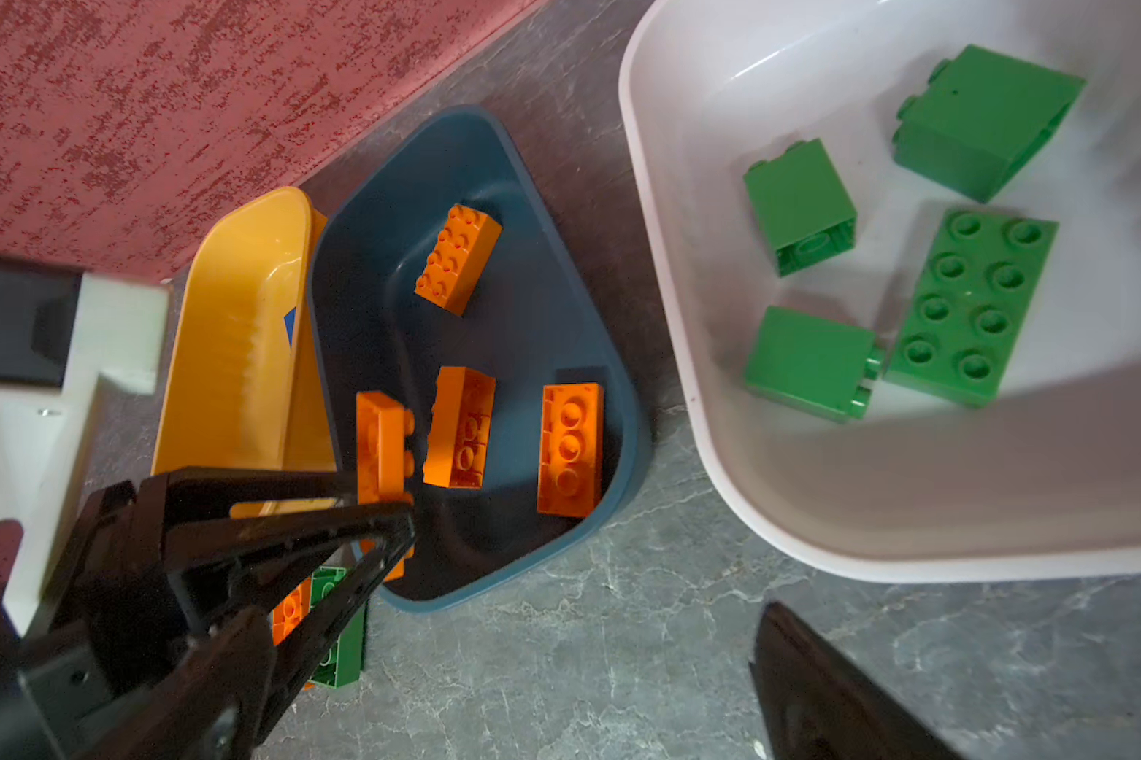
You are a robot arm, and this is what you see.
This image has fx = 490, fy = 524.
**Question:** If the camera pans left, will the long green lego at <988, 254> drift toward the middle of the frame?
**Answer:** No.

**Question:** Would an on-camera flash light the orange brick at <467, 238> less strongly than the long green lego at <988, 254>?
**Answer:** Yes.

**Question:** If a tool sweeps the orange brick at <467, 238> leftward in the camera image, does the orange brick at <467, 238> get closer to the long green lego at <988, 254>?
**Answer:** No.

